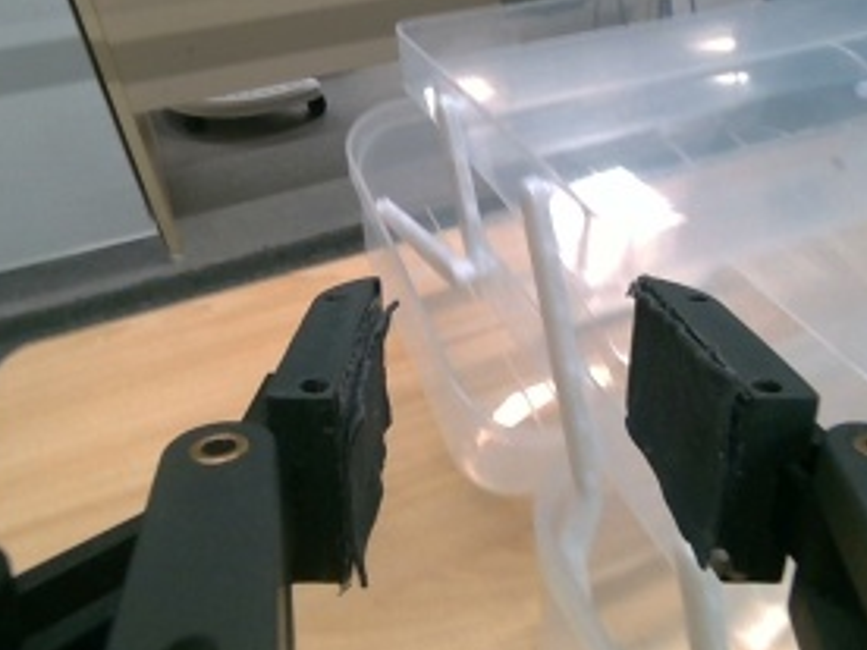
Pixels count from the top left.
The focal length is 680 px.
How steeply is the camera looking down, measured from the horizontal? About 43°
